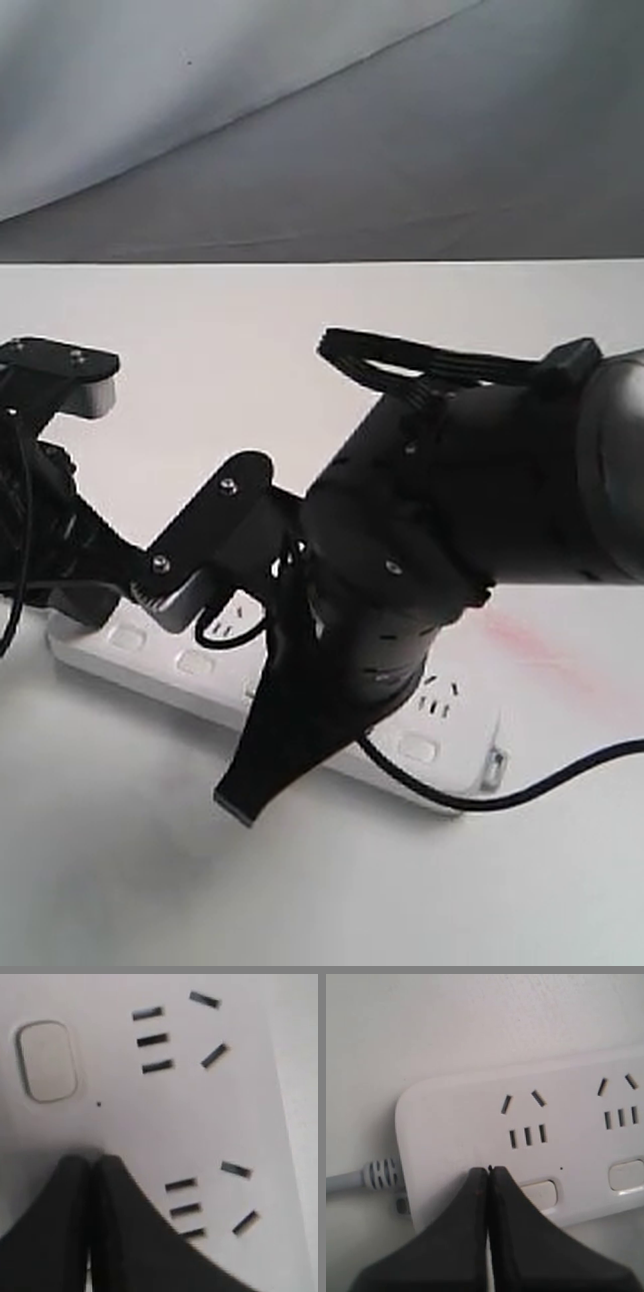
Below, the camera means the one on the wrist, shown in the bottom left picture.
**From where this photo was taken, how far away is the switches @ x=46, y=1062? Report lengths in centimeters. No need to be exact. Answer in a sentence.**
From where the picture was taken, the switches @ x=46, y=1062 is about 12cm away.

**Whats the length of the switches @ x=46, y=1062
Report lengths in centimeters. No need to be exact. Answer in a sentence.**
At full length, the switches @ x=46, y=1062 measures close to 2cm.

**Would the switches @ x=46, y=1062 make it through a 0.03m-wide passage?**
yes

